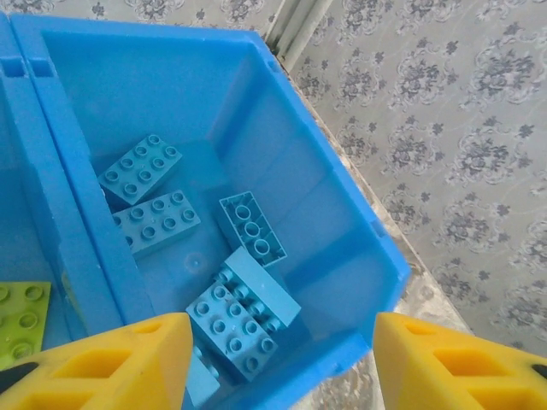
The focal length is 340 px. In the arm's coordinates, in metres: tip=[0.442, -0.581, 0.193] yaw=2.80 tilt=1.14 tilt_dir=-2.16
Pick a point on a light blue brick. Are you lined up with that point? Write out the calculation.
Light blue brick: at (255, 289)
Going straight down, the gripper lands at: (223, 363)
Error right in the picture ≈ 0.042 m
Error up in the picture ≈ 0.064 m
Picture right, in the arm's axes = (cos(yaw), sin(yaw)) = (cos(2.80), sin(2.80)) = (-0.942, 0.335)
Picture up, in the arm's axes = (-sin(yaw), cos(yaw)) = (-0.335, -0.942)
Move = error right · picture right + error up · picture up = 0.042 · (-0.942, 0.335) + 0.064 · (-0.335, -0.942) = (-0.061, -0.046) m
Goal = tip + move = (0.442, -0.581) + (-0.061, -0.046) = (0.381, -0.627) m
Distance to move = √((-0.061)² + (-0.046)²) = 0.076 m
Lined up (within 0.02 m)? 0.076 ≥ 0.02, so no
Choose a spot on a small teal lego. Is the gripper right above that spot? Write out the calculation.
Small teal lego: at (145, 166)
Going straight down, the gripper lands at: (223, 363)
Error right in the picture ≈ -0.050 m
Error up in the picture ≈ 0.149 m
Picture right, in the arm's axes = (cos(yaw), sin(yaw)) = (cos(2.80), sin(2.80)) = (-0.942, 0.335)
Picture up, in the arm's axes = (-sin(yaw), cos(yaw)) = (-0.335, -0.942)
Move = error right · picture right + error up · picture up = -0.050 · (-0.942, 0.335) + 0.149 · (-0.335, -0.942) = (-0.003, -0.157) m
Goal = tip + move = (0.442, -0.581) + (-0.003, -0.157) = (0.439, -0.738) m
Distance to move = √((-0.003)² + (-0.157)²) = 0.157 m
Lined up (within 0.02 m)? 0.157 ≥ 0.02, so no
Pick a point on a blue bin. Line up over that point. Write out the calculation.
Blue bin: at (209, 90)
Going straight down, the gripper lands at: (223, 363)
Error right in the picture ≈ -0.022 m
Error up in the picture ≈ 0.198 m
Picture right, in the arm's axes = (cos(yaw), sin(yaw)) = (cos(2.80), sin(2.80)) = (-0.942, 0.335)
Picture up, in the arm's axes = (-sin(yaw), cos(yaw)) = (-0.335, -0.942)
Move = error right · picture right + error up · picture up = -0.022 · (-0.942, 0.335) + 0.198 · (-0.335, -0.942) = (-0.046, -0.194) m
Goal = tip + move = (0.442, -0.581) + (-0.046, -0.194) = (0.396, -0.775) m
Distance to move = √((-0.046)² + (-0.194)²) = 0.199 m
Lined up before moving (within 0.02 m)? 0.199 ≥ 0.02, so no
